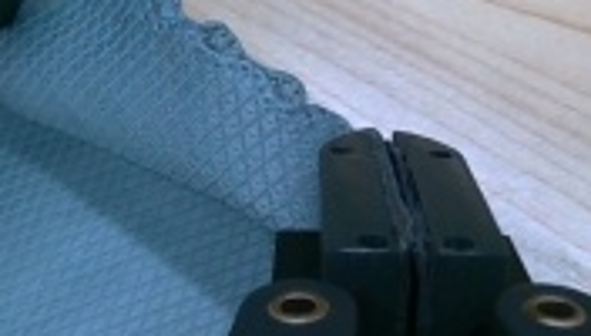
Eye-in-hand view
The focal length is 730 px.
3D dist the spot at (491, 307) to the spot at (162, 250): 7.3 centimetres
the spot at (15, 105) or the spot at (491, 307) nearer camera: the spot at (491, 307)
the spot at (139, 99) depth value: 12.1 centimetres
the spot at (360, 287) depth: 7.8 centimetres
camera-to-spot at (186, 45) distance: 12.1 centimetres
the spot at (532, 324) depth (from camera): 6.9 centimetres
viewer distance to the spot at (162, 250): 13.1 centimetres
